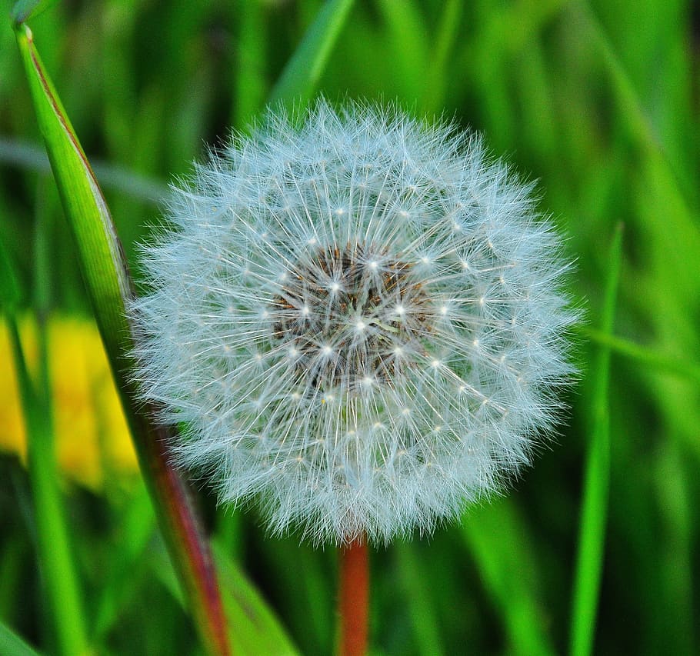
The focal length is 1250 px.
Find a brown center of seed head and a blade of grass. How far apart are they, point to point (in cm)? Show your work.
Brown center of seed head: pixel (350, 318), depth ≈ 12.0 cm
Blade of grass: pixel (49, 511), depth ≈ 13.2 cm
Difference in the image plane ≈ 3.8 cm
Depth difference = 13.2 − 12.0 = 1.2 cm
Total distance = √(difference in the image plane² + depth difference²) = √(3.8² + 1.2²) = 4.0 cm
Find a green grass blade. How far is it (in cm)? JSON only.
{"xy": [236, 606], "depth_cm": 13.1}
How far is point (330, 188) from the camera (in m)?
0.128
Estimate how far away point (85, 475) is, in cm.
17.2
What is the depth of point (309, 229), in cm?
12.5
